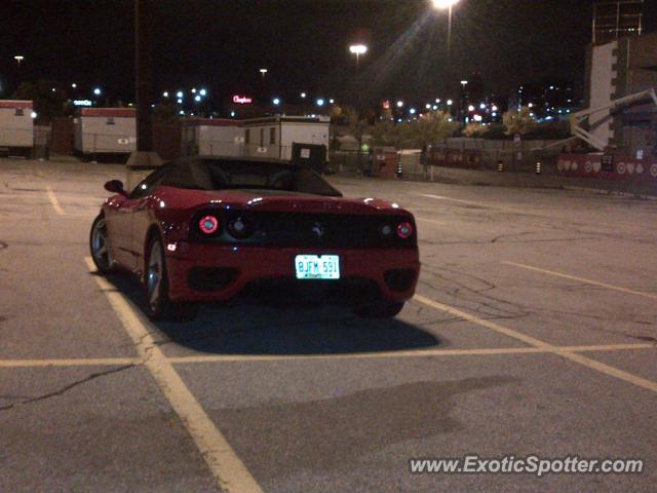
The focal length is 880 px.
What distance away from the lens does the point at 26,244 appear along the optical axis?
1195 centimetres

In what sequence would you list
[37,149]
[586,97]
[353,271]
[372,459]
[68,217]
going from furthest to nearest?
[586,97], [37,149], [68,217], [353,271], [372,459]

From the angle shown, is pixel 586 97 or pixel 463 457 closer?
pixel 463 457

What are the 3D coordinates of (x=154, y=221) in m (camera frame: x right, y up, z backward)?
(-1.44, 0.21, -7.27)

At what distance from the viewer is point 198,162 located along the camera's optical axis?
8023 millimetres

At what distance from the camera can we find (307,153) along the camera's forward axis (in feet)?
138

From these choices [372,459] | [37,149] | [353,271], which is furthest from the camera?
[37,149]

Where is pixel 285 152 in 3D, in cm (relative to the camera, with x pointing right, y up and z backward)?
(-212, 467, -4375)

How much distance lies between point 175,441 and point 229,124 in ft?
143

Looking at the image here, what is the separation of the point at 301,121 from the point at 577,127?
20.3m

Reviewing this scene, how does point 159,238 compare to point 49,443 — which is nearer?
point 49,443

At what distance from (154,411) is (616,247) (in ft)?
37.1

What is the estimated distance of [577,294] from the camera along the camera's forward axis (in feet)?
31.6

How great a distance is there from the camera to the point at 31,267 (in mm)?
10055

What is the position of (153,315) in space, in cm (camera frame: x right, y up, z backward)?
(-145, -57, -728)

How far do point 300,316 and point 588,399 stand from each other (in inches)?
119

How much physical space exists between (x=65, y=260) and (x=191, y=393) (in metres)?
5.90

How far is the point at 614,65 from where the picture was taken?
53281 mm

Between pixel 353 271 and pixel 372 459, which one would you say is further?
pixel 353 271

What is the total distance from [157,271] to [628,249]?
9.64 m

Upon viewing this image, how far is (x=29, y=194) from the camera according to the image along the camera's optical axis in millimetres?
21094

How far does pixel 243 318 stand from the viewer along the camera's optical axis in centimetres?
773

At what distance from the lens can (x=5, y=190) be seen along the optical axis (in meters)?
22.1
